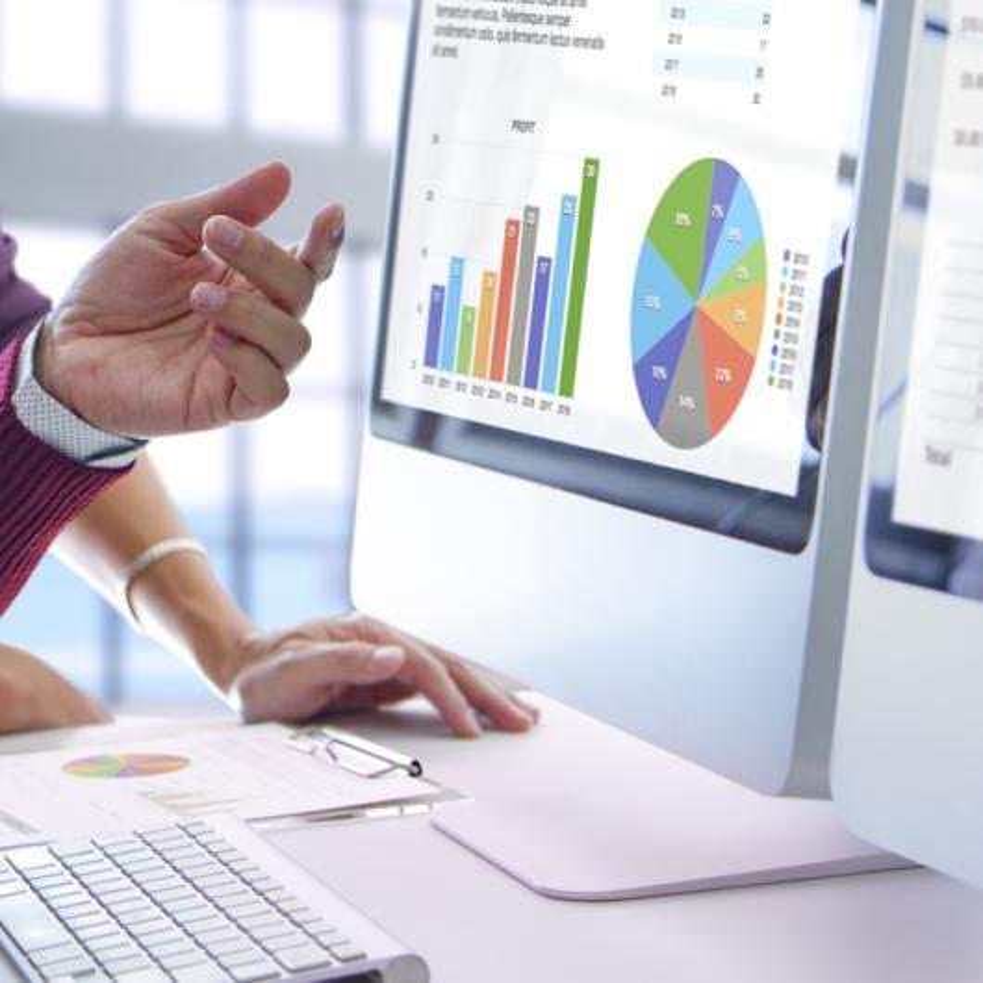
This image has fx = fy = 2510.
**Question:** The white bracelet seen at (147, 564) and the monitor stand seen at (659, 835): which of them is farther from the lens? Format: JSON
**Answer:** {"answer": "white bracelet"}

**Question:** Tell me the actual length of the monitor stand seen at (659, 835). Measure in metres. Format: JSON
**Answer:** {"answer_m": 0.21}

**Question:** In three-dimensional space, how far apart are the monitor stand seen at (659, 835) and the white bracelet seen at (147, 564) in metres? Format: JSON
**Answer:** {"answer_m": 0.47}

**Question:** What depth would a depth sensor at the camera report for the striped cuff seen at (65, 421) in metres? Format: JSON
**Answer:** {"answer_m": 1.21}

